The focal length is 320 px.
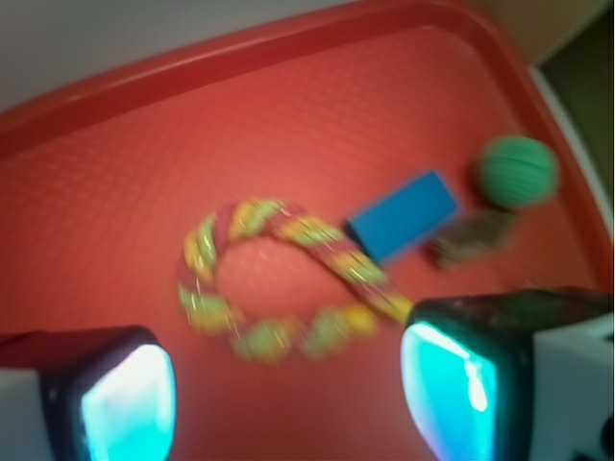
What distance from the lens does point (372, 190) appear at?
0.18 meters

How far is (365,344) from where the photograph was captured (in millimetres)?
163

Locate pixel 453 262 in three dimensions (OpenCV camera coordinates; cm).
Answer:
(8.9, 1.5, 17.3)

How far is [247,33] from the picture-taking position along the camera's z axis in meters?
0.18

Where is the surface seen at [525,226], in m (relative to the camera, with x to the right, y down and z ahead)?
(0.144, -0.006, 0.187)

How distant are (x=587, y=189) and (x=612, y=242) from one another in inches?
1.49

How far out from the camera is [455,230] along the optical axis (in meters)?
0.17

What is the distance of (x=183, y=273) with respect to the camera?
0.16 meters

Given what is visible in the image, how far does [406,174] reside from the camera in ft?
0.60

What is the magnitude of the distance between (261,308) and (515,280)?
0.487 feet

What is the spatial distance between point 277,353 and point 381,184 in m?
0.11

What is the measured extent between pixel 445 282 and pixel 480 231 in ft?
0.11

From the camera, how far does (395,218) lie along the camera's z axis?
16.4 cm

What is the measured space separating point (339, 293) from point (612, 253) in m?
0.18

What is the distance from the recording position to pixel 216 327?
15.5 centimetres

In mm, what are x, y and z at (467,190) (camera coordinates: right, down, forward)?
(105, -27, 187)

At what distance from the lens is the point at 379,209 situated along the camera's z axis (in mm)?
164

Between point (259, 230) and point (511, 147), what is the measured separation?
145mm
